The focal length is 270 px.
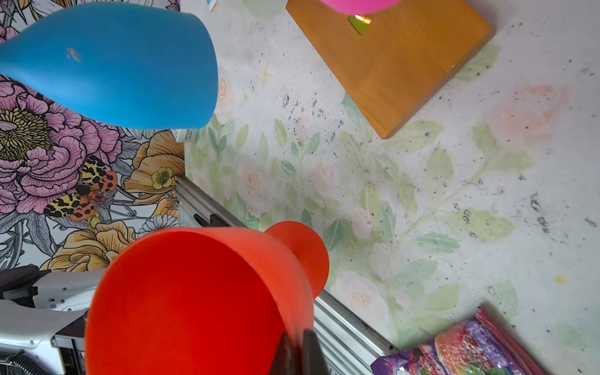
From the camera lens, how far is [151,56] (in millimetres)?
177

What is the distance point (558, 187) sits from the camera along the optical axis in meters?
0.210

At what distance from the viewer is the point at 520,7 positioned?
208 millimetres

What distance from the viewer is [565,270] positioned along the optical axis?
215 mm

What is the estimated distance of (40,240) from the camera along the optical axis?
0.572m

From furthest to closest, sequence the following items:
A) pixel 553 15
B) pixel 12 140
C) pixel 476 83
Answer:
pixel 12 140 → pixel 476 83 → pixel 553 15

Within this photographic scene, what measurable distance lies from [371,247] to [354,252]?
0.030m

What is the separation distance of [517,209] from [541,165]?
1.51 inches

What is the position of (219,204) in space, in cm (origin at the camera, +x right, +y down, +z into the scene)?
(-18.8, 3.7, 61.8)

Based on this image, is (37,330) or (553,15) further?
(37,330)

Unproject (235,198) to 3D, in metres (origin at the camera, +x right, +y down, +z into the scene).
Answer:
(-0.135, 0.021, 0.558)

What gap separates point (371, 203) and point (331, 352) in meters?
0.253

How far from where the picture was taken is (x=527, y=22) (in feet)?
0.679

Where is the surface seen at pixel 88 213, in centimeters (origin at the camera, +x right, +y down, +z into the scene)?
(-49.8, 5.8, 62.0)

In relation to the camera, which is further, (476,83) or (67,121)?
(67,121)

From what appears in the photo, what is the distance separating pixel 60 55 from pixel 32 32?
0.019m

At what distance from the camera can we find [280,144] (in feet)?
1.413

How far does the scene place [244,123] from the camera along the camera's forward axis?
0.491m

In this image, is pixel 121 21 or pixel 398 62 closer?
pixel 121 21

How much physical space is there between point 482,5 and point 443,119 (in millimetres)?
89

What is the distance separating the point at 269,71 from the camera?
42.0 cm

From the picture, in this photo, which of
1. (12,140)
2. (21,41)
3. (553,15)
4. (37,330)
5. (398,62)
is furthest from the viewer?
(12,140)

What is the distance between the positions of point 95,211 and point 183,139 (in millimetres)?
270
